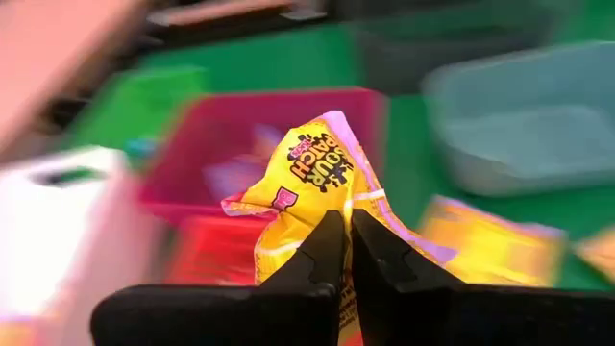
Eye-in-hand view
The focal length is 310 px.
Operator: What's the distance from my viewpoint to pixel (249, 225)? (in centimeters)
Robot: 21.0cm.
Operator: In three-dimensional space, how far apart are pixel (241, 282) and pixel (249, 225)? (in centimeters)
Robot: 4.9cm.
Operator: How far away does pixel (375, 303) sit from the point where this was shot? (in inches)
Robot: 2.9in.
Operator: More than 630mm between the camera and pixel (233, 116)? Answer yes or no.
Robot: No.
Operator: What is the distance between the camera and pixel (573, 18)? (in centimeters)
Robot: 36.2cm.
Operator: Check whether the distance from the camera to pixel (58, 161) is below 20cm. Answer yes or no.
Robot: No.
